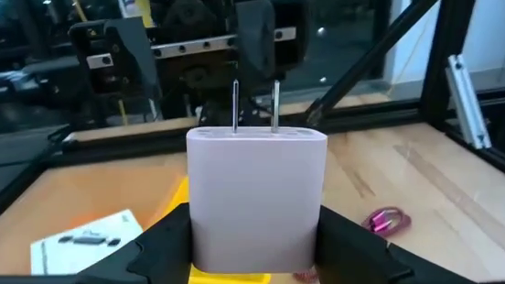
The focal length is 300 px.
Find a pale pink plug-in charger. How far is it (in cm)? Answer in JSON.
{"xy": [257, 200], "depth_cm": 8.1}
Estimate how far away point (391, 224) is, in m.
0.318
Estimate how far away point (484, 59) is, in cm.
263.0
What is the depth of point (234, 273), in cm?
8.9
